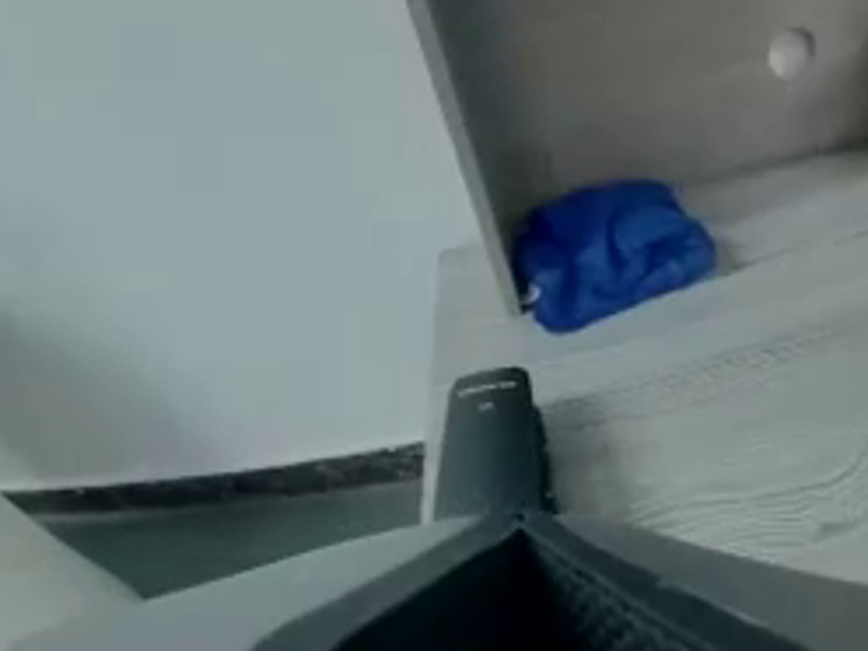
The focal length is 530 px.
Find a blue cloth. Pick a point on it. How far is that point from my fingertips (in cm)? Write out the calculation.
Where the fingertips would meet: at (548, 496), depth: about 11.0 cm
Blue cloth: at (593, 250), depth: about 39.7 cm
Ahead = object depth - fingertip depth = 39.7 - 11.0 = 28.7 cm
Right of the fingertips: about 5.3 cm
Down from the fingertips: about -5.6 cm
Straight-line distance = sqrt(ahead^2 + right^2 + down^2) = sqrt(28.7^2 + 5.3^2 + (-5.6)^2) = 29.7 cm
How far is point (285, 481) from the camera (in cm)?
83.2
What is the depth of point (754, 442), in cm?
27.8
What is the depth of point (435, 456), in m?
0.33
